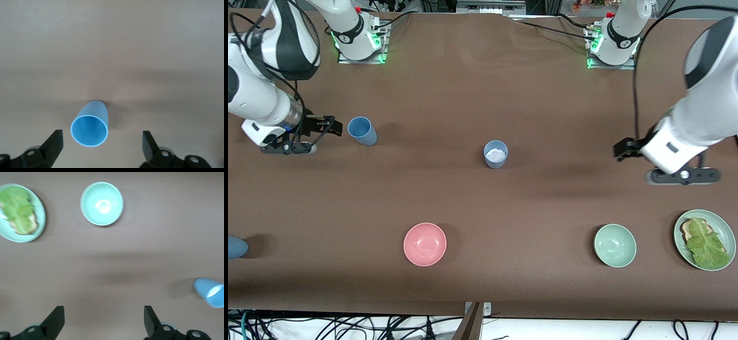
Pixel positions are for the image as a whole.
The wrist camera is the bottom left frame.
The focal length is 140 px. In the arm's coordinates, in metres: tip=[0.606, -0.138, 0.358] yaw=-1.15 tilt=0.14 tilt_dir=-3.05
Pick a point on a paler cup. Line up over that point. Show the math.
Paler cup: pixel (210, 291)
Spot straight below the gripper: (114, 252)
Offset right in the image ≈ 0.311 m
Offset up in the image ≈ -0.112 m
Image right, in the arm's axes = (cos(yaw), sin(yaw)) = (cos(-1.15), sin(-1.15)) = (0.408, -0.913)
Image up, in the arm's axes = (-sin(yaw), cos(yaw)) = (0.913, 0.408)
Move = offset right × image right + offset up × image up = 0.311 × (0.408, -0.913) + (-0.112) × (0.913, 0.408) = (0.025, -0.330) m
Goal = tip + move = (0.606, -0.138) + (0.025, -0.330) = (0.631, -0.468) m
Length of the move = √(0.025² + (-0.330)²) = 0.331 m
Lined up before moving (within 0.02 m)? 0.331 ≥ 0.02, so no
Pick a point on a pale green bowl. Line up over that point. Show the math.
Pale green bowl: pixel (101, 203)
Spot straight below the gripper: (114, 252)
Offset right in the image ≈ -0.045 m
Offset up in the image ≈ 0.177 m
Image right, in the arm's axes = (cos(yaw), sin(yaw)) = (cos(-1.15), sin(-1.15)) = (0.408, -0.913)
Image up, in the arm's axes = (-sin(yaw), cos(yaw)) = (0.913, 0.408)
Move = offset right × image right + offset up × image up = -0.045 × (0.408, -0.913) + 0.177 × (0.913, 0.408) = (0.143, 0.113) m
Goal = tip + move = (0.606, -0.138) + (0.143, 0.113) = (0.749, -0.025) m
Length of the move = √(0.143² + 0.113²) = 0.182 m
Lined up before moving (within 0.02 m)? 0.182 ≥ 0.02, so no
